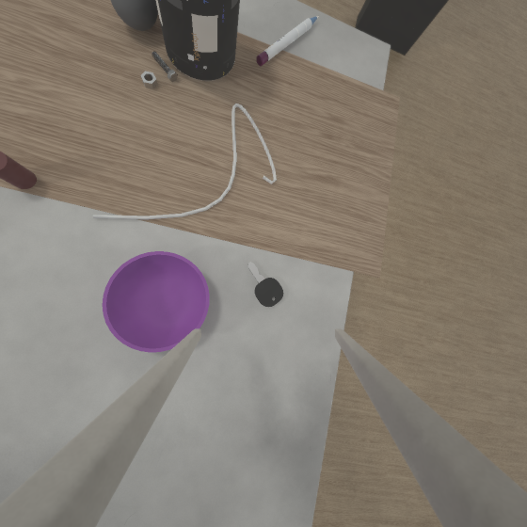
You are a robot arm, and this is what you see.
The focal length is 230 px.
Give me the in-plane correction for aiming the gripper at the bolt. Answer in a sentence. I'd say 107 mm to the left and 221 mm up.
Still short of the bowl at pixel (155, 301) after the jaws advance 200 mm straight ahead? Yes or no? No
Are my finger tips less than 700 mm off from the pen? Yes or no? Yes
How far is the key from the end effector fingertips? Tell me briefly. Roughly 114 mm.
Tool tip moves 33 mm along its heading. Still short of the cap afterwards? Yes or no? Yes
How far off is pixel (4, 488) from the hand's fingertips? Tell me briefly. Estimated at 249 mm.
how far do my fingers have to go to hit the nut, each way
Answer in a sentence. It's 125 mm to the left, 210 mm up and 147 mm forward.
